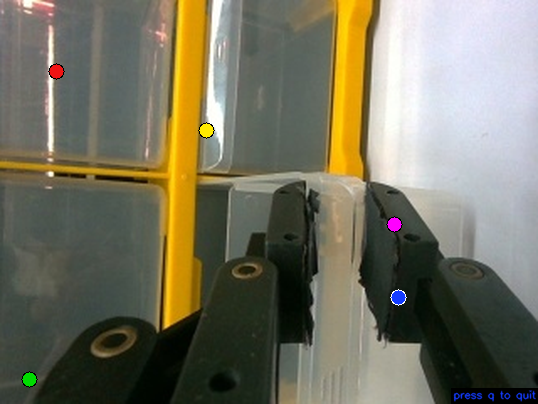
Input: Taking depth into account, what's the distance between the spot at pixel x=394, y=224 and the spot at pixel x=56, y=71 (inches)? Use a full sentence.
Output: As the crow flies, the spot at pixel x=394, y=224 to the spot at pixel x=56, y=71 is 5.9 inches.
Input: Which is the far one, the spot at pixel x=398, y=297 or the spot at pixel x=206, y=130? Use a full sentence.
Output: Of the spot at pixel x=398, y=297 and the spot at pixel x=206, y=130, the one farther from the camera is the spot at pixel x=206, y=130.
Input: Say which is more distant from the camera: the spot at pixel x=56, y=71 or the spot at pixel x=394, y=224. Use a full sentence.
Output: When the spot at pixel x=56, y=71 and the spot at pixel x=394, y=224 are compared by camera distance, the farther is the spot at pixel x=56, y=71.
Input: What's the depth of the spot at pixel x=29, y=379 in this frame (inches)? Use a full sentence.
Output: The estimated depth of the spot at pixel x=29, y=379 from the camera is 6.2 inches.
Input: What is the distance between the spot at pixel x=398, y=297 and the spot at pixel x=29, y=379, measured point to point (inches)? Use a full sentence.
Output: Going straight from the spot at pixel x=398, y=297 to the spot at pixel x=29, y=379 covers 6.2 inches.
